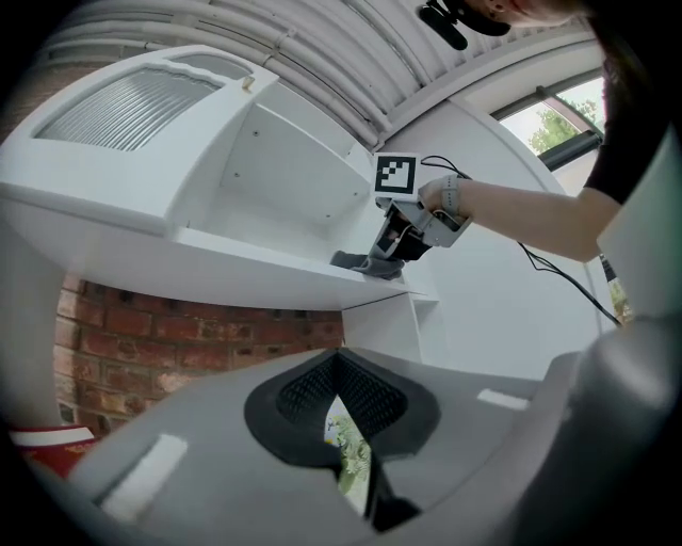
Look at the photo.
camera proximity pixel (412, 322) vs the cloth at (368, 263) - The cloth at (368, 263).
real distance pixel (220, 300) to the cloth at (368, 263) - 0.274 m.
pixel (194, 247) camera distance - 0.101 m.
